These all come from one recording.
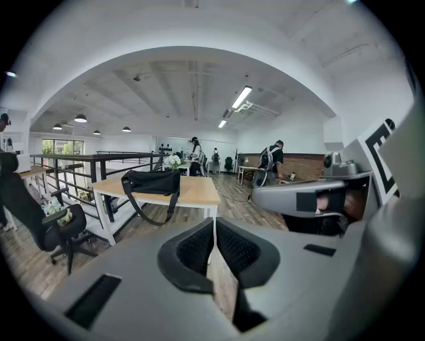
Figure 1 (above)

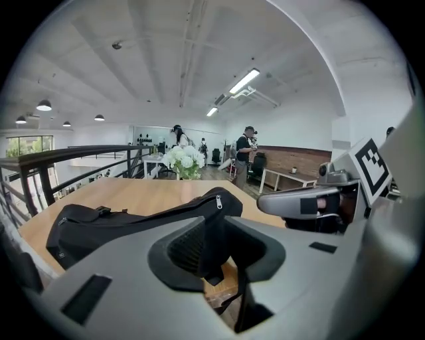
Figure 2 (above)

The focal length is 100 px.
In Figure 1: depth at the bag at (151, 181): 2.2 feet
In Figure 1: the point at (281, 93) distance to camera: 6.8 feet
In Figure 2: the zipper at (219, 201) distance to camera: 0.7 feet
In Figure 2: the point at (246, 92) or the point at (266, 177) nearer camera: The point at (246, 92)
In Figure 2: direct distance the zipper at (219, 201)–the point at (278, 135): 11.2 feet
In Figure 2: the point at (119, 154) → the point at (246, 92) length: 18.5 feet
